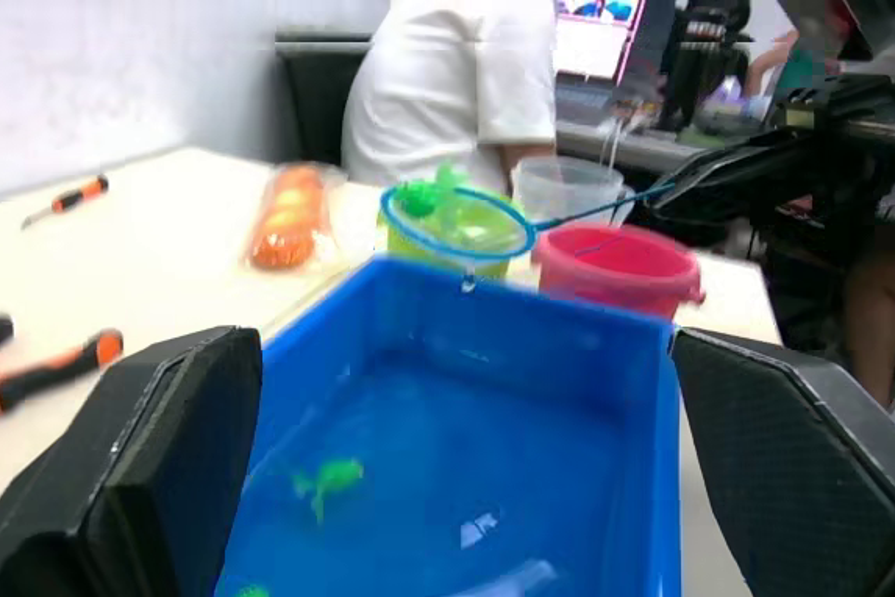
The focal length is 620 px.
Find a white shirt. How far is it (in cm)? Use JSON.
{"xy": [453, 82], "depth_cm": 97.5}
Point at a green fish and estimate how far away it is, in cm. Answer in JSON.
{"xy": [336, 475], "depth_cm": 31.0}
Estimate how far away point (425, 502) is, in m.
0.30
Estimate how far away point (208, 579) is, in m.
0.07
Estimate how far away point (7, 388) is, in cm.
35.7
